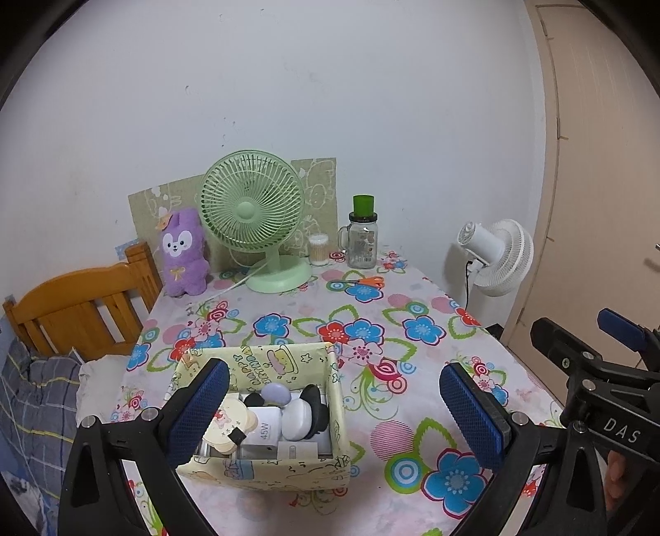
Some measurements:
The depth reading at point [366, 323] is 472mm.
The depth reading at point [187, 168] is 525mm.
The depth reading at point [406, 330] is 450mm.
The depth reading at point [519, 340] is 1167mm.
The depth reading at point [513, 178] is 814mm.
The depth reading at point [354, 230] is 620mm.
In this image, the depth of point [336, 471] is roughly 177mm.
